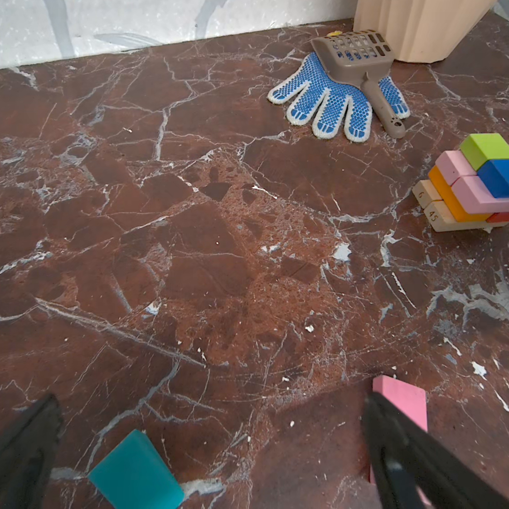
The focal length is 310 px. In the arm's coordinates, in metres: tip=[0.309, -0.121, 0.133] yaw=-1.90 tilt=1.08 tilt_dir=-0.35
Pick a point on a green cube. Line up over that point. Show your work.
Green cube: pixel (484, 149)
Going straight down, the gripper lands at: (199, 440)
Error right in the picture ≈ 0.251 m
Error up in the picture ≈ 0.198 m
Picture right, in the arm's axes = (cos(yaw), sin(yaw)) = (cos(-1.90), sin(-1.90)) = (-0.323, -0.946)
Picture up, in the arm's axes = (-sin(yaw), cos(yaw)) = (0.946, -0.323)
Move = error right × picture right + error up × picture up = 0.251 × (-0.323, -0.946) + 0.198 × (0.946, -0.323) = (0.106, -0.301) m
New position = tip + move = (0.309, -0.121) + (0.106, -0.301) = (0.415, -0.422) m
Distance to move = √(0.106² + (-0.301)²) = 0.319 m
Lined up to begin with (within 0.02 m)? 0.319 ≥ 0.02, so no
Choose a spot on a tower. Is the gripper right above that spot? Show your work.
Tower: pixel (482, 195)
Going straight down, the gripper lands at: (199, 440)
Error right in the picture ≈ 0.241 m
Error up in the picture ≈ 0.161 m
Picture right, in the arm's axes = (cos(yaw), sin(yaw)) = (cos(-1.90), sin(-1.90)) = (-0.323, -0.946)
Picture up, in the arm's axes = (-sin(yaw), cos(yaw)) = (0.946, -0.323)
Move = error right × picture right + error up × picture up = 0.241 × (-0.323, -0.946) + 0.161 × (0.946, -0.323) = (0.074, -0.280) m
New position = tip + move = (0.309, -0.121) + (0.074, -0.280) = (0.383, -0.401) m
Distance to move = √(0.074² + (-0.280)²) = 0.290 m
Lined up (within 0.02 m)? 0.290 ≥ 0.02, so no
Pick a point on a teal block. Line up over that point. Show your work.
Teal block: pixel (137, 471)
Going straight down, the gripper lands at: (199, 440)
Error right in the picture ≈ -0.034 m
Error up in the picture ≈ -0.015 m
Picture right, in the arm's axes = (cos(yaw), sin(yaw)) = (cos(-1.90), sin(-1.90)) = (-0.323, -0.946)
Picture up, in the arm's axes = (-sin(yaw), cos(yaw)) = (0.946, -0.323)
Move = error right × picture right + error up × picture up = -0.034 × (-0.323, -0.946) + (-0.015) × (0.946, -0.323) = (-0.003, 0.037) m
New position = tip + move = (0.309, -0.121) + (-0.003, 0.037) = (0.306, -0.084) m
Distance to move = √((-0.003)² + 0.037²) = 0.037 m
Lined up to begin with (within 0.02 m)? 0.037 ≥ 0.02, so no
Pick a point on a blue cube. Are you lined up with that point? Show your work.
Blue cube: pixel (508, 178)
Going straight down, the gripper lands at: (199, 440)
Error right in the picture ≈ 0.253 m
Error up in the picture ≈ 0.165 m
Picture right, in the arm's axes = (cos(yaw), sin(yaw)) = (cos(-1.90), sin(-1.90)) = (-0.323, -0.946)
Picture up, in the arm's axes = (-sin(yaw), cos(yaw)) = (0.946, -0.323)
Move = error right × picture right + error up × picture up = 0.253 × (-0.323, -0.946) + 0.165 × (0.946, -0.323) = (0.074, -0.293) m
New position = tip + move = (0.309, -0.121) + (0.074, -0.293) = (0.383, -0.414) m
Distance to move = √(0.074² + (-0.293)²) = 0.302 m
Lined up (within 0.02 m)? 0.302 ≥ 0.02, so no
